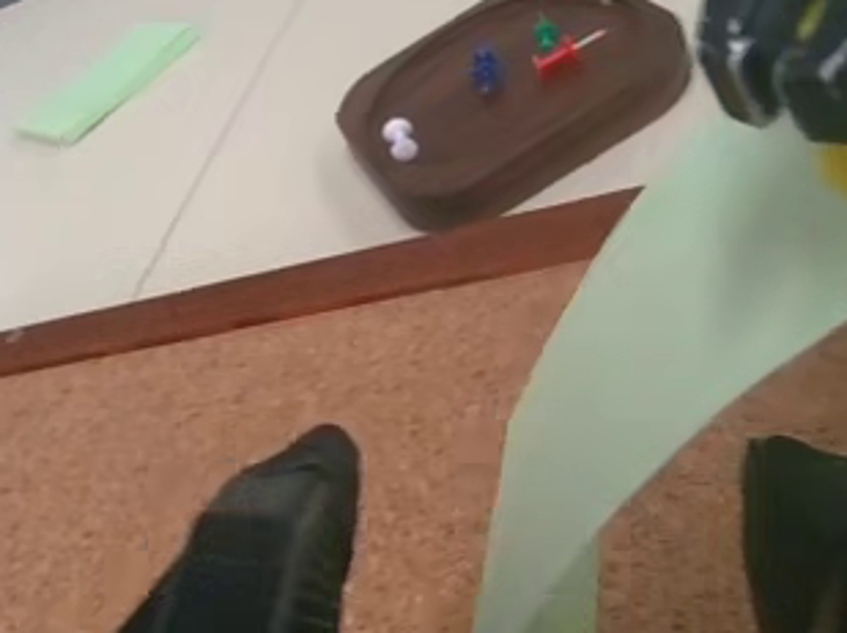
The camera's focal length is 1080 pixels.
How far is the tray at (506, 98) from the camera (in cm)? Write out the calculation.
True span ~ 9.0 cm
Edges: (374, 181), (656, 6)
Span in the image = sqrt((656 - 374)**2 + (181 - 6)**2) = 332 px
Distance from the camera = focal length * true span / span in the image = 1080 * 9.0 / 332 = 29.3 cm
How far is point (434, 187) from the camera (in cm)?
27.2
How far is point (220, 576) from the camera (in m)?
0.075
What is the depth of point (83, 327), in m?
0.290
